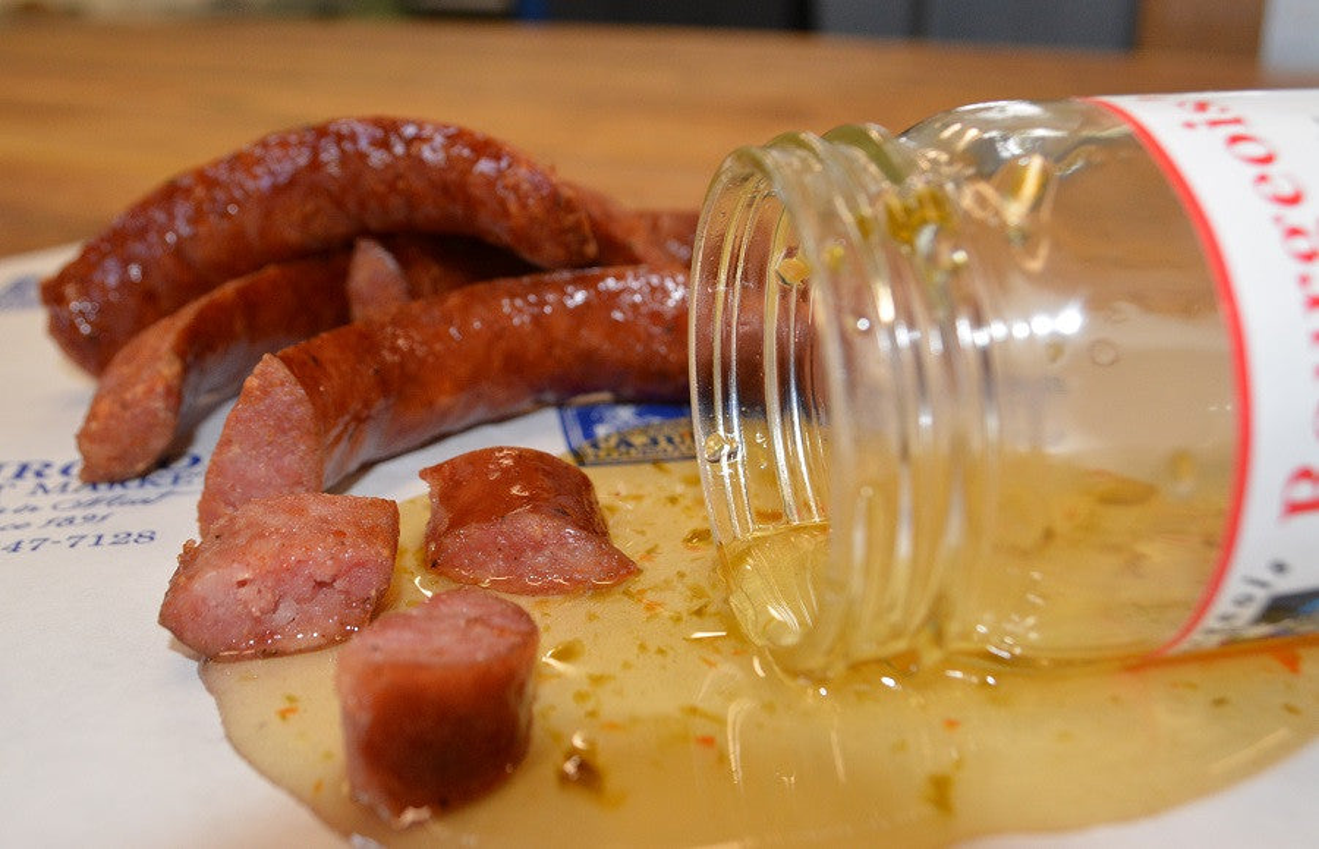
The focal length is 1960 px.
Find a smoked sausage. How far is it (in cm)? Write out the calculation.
Location: (305, 219)
Edge pixels: (46, 280), (547, 170)
Size in the image = √((547 − 46)² + (280 − 170)²) = 513 px
Physical size ≈ 9.5 cm
Depth = focal length × physical size / size in the image = 1960 × 9.5 / 513 = 36.3 cm
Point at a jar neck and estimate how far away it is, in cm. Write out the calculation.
Location: (836, 395)
Edge pixels: (827, 135), (844, 663)
Size in the image = √((844 − 827)² + (663 − 135)²) = 528 px
Physical size ≈ 7.3 cm
Depth = focal length × physical size / size in the image = 1960 × 7.3 / 528 = 27.1 cm
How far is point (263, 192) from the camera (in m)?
0.361
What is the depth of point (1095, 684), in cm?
28.6
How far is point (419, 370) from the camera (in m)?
0.345
